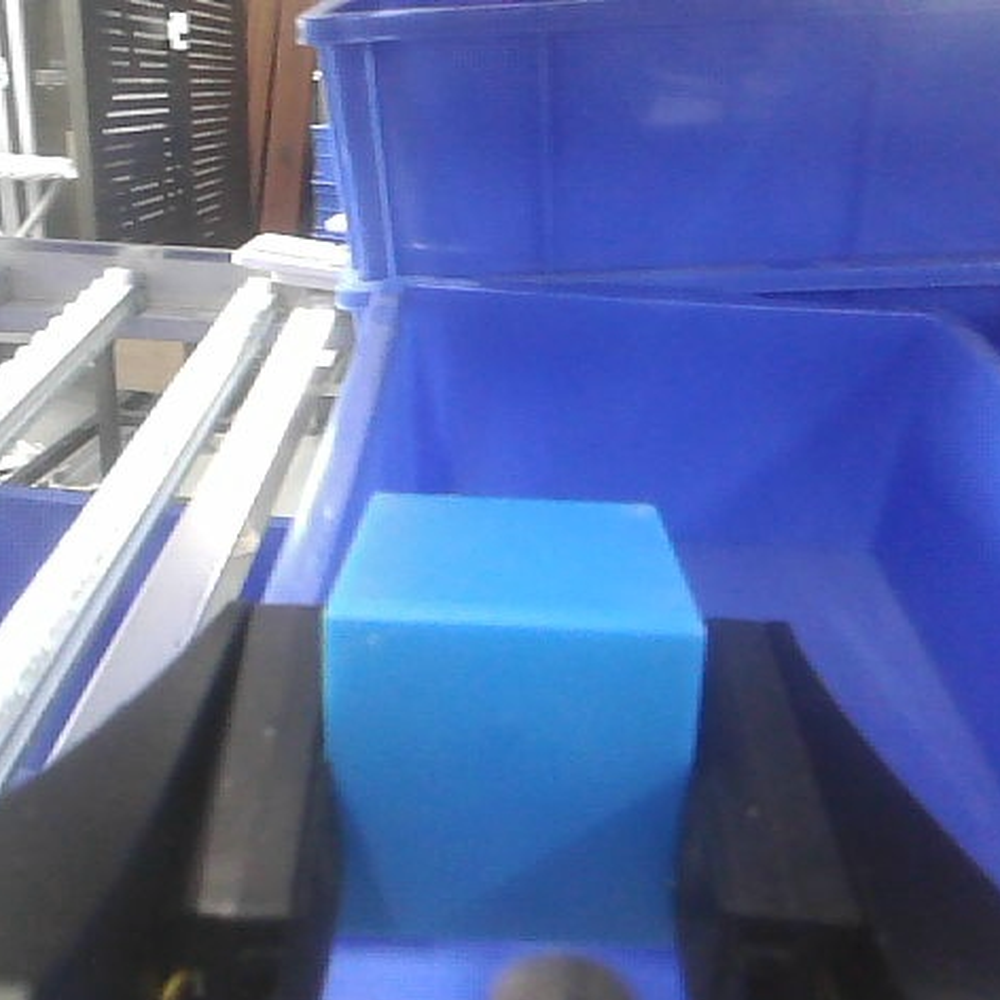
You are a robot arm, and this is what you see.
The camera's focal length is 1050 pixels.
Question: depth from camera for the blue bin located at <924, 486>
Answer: 60.8cm, roughly.

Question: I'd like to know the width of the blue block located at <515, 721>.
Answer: The blue block located at <515, 721>: about 3.4cm.

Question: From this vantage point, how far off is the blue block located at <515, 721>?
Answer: The blue block located at <515, 721> sits about 9.8cm away.

